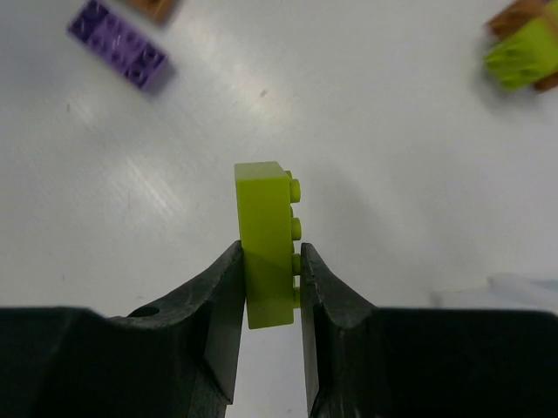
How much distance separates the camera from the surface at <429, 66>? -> The camera is separated from the surface at <429, 66> by 248 mm.
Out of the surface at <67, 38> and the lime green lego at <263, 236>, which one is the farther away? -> Out of the surface at <67, 38> and the lime green lego at <263, 236>, the one further from the camera is the surface at <67, 38>.
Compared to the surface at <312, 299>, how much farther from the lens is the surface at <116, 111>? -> The difference in camera distance, the surface at <116, 111> minus the surface at <312, 299>, is 155 mm.
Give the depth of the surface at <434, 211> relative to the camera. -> From where the picture was taken, the surface at <434, 211> is about 256 mm away.
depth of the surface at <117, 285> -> The surface at <117, 285> is at a depth of 251 mm.
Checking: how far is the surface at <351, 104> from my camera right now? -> From the lens, the surface at <351, 104> is about 248 mm away.
